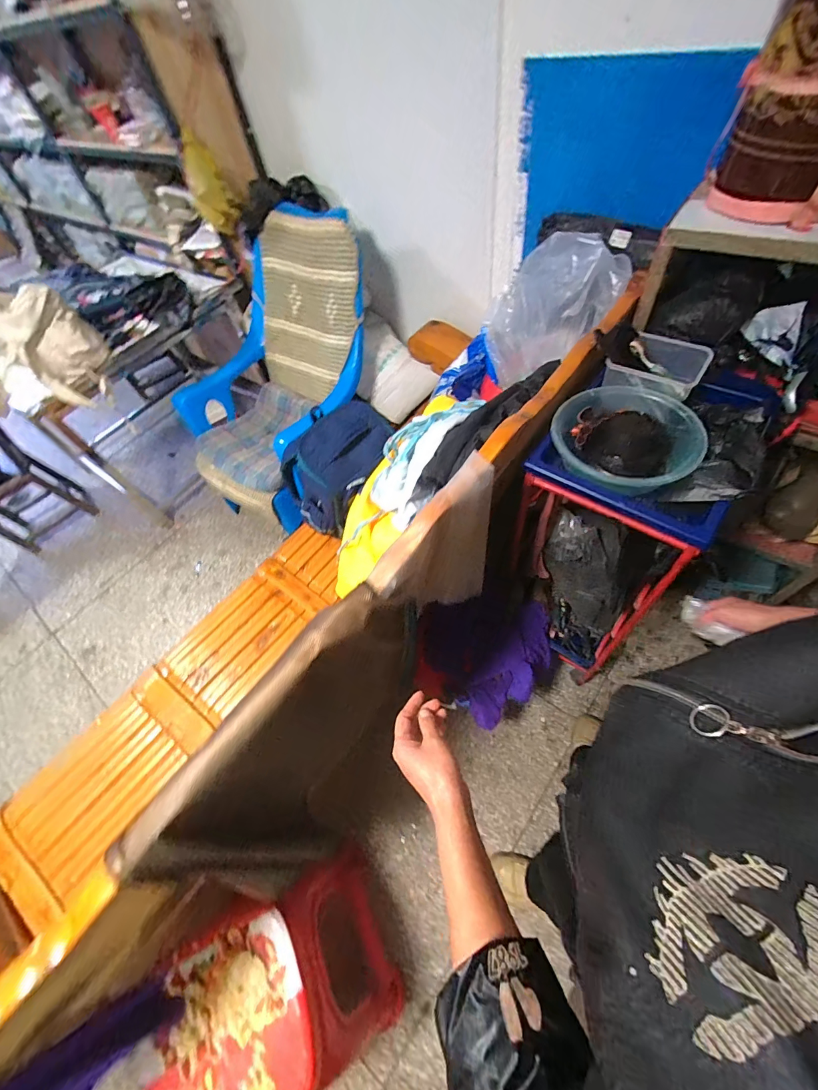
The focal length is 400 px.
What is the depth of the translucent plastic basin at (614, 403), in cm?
70.2
